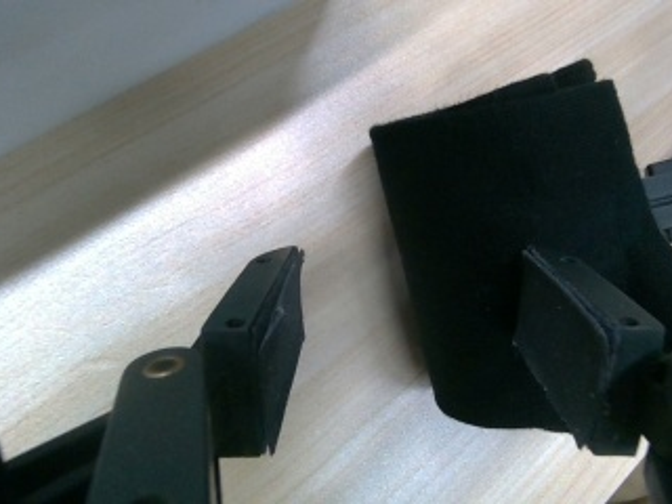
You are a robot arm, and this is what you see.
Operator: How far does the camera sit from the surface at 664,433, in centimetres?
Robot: Its depth is about 6.1 centimetres.
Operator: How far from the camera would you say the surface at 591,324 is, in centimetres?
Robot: Roughly 7.0 centimetres from the viewpoint.
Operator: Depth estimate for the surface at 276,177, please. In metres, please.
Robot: I'd say 0.137 metres.
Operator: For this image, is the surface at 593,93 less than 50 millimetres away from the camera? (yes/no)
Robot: no
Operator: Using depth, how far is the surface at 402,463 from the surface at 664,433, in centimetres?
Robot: It comes to 9.7 centimetres.
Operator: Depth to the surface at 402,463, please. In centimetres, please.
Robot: About 14.5 centimetres from the camera.
